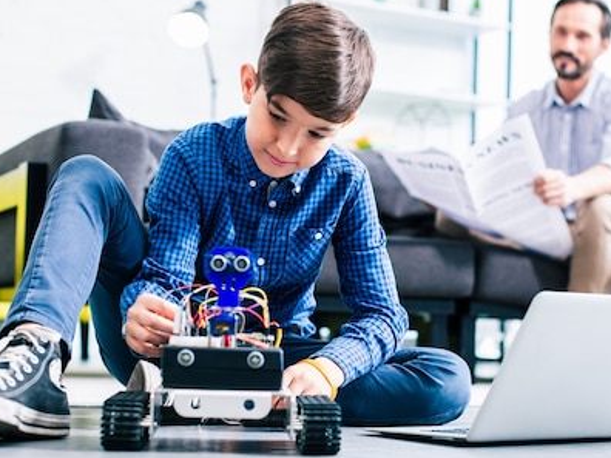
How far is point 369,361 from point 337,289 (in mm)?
1293

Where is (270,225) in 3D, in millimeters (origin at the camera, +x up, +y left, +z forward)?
(4, 43, 1394)

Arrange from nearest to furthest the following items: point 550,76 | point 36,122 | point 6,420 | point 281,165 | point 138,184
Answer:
point 6,420, point 281,165, point 138,184, point 36,122, point 550,76

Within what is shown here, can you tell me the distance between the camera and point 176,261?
134 centimetres

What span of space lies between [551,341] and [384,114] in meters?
4.01

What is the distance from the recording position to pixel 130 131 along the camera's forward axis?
248 centimetres

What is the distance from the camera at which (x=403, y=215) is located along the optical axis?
283 cm

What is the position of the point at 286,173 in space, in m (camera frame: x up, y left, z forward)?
(0.07, 0.02, 1.31)

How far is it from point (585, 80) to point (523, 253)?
1.74 ft

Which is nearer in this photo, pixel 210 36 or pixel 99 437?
pixel 99 437

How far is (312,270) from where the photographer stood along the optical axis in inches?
56.5

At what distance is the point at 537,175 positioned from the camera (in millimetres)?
2590

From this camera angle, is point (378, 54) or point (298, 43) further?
point (378, 54)

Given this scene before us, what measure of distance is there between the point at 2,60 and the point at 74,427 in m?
3.43

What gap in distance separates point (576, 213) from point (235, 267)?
192 centimetres

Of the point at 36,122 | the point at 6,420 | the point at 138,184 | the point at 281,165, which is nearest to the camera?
the point at 6,420

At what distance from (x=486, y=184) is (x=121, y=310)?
142cm

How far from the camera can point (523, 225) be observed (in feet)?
8.87

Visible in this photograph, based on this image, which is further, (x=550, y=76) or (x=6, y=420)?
(x=550, y=76)

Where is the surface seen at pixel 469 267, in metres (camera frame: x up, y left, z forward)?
(-0.10, -0.41, 2.81)

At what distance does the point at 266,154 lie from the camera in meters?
1.30

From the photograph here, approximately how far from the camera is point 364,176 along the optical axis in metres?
1.42

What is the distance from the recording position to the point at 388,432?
1373mm
